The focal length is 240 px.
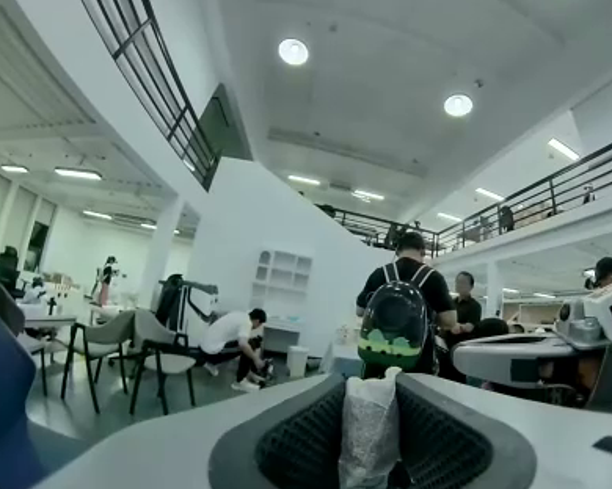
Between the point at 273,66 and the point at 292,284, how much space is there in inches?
219.89

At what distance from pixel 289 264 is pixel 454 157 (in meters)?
6.317

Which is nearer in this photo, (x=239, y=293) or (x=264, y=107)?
(x=239, y=293)

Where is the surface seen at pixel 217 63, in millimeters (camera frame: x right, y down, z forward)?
(-2075, -3845, 4513)

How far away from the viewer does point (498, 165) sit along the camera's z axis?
5.760 meters

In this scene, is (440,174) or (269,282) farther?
(440,174)

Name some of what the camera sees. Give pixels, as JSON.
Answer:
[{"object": "small whitish packet", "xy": [369, 441]}]

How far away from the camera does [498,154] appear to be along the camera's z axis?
187.80 inches

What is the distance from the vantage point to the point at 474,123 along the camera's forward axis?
16.912 feet

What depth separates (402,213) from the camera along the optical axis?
10.736 metres

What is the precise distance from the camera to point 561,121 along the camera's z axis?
3.461 metres

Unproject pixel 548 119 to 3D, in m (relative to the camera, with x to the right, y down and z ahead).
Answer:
(4.902, -2.859, 3.058)

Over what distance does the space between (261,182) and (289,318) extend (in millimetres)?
3062

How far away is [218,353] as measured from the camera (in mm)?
2990

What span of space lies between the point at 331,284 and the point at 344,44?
5.489 meters

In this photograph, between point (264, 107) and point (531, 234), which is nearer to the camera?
point (531, 234)

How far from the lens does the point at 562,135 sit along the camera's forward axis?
12.294 feet

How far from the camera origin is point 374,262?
204.56 inches
